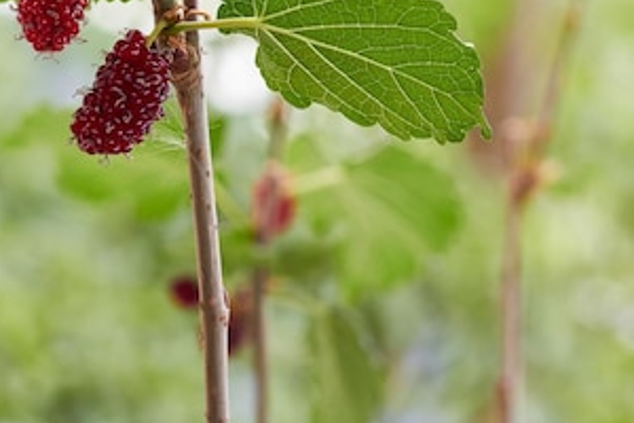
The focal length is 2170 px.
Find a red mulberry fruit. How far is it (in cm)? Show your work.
Location: (123, 98)
Edges: (91, 155), (148, 49)
Size in the image = √((148 - 91)² + (155 - 49)²) = 120 px
Actual size ≈ 2.2 cm
Distance = focal length × actual size / size in the image = 2170 × 2.2 / 120 = 39.8 cm
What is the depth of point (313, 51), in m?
0.416
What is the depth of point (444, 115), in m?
0.404
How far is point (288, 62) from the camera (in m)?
0.419
